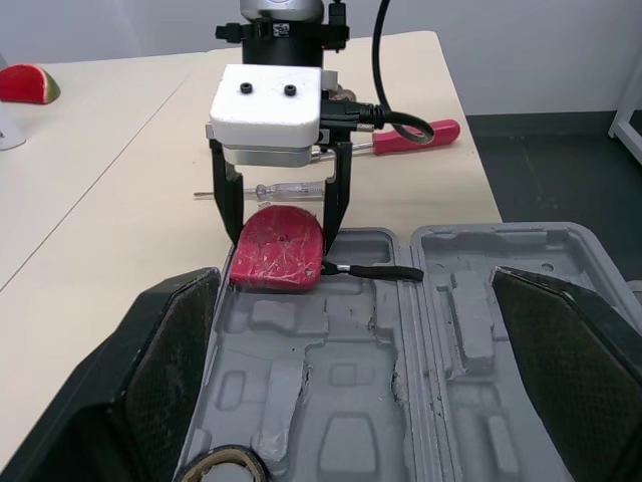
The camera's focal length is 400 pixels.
Camera-to-point at x=581, y=312 range?

2.7 inches

Tell me how far into the scene the point at x=267, y=192 sits, measured from the camera.

14.0 inches

Depth estimate for the point at x=454, y=101, please.

17.8 inches

Looking at this photo, what's the depth of the point at x=474, y=442?

7.2 inches

depth of the point at x=601, y=271

9.4 inches

depth of the point at x=465, y=299

9.2 inches

How far into the scene is the point at x=582, y=336, counting from the camera?

2.6 inches

